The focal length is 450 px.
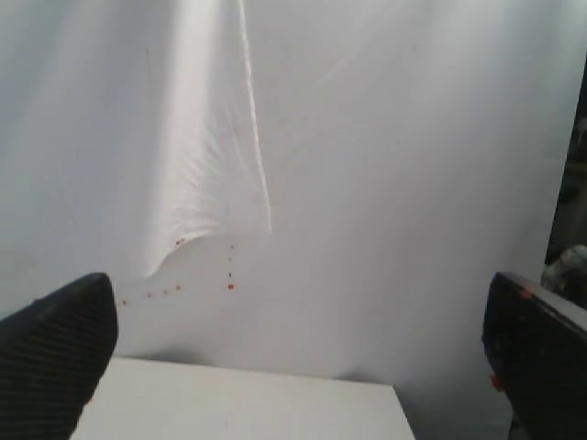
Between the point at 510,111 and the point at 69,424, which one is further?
the point at 510,111

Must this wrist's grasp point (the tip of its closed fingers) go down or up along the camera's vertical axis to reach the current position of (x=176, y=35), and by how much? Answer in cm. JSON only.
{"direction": "up", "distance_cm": 25.1}

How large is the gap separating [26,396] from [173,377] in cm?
68.5

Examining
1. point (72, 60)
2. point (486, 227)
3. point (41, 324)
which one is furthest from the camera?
point (486, 227)

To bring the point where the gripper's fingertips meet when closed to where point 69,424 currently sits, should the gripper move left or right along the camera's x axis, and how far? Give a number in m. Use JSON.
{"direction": "left", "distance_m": 0.051}

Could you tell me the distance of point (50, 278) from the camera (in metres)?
0.696

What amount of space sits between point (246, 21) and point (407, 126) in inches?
10.84

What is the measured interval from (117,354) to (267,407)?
0.855 feet

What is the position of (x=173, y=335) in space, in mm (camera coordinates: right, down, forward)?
(-195, 218, 742)

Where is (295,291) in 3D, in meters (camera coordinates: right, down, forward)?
(0.004, 0.148, 0.737)

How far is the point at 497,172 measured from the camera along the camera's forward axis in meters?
0.682

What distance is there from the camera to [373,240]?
0.716 metres

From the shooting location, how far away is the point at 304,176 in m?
0.688

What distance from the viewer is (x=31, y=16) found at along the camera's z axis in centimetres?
60.6

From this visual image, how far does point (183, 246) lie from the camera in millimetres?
709

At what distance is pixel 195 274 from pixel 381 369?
0.352m

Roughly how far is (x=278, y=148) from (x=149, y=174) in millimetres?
189

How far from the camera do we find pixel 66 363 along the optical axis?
9.9 centimetres

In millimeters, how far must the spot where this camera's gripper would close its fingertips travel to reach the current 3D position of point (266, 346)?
671

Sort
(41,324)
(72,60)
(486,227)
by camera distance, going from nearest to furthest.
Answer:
(41,324) → (72,60) → (486,227)

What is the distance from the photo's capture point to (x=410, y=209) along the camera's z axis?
702mm

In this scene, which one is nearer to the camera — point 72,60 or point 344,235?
point 72,60

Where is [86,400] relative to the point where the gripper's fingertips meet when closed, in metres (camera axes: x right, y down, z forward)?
(-0.051, 0.014, -0.012)

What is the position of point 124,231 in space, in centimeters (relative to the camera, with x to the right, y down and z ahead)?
(-24.7, 4.4, 66.4)

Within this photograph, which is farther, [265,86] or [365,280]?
[365,280]

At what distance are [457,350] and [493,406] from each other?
11.9 cm

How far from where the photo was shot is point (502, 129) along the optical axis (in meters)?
0.667
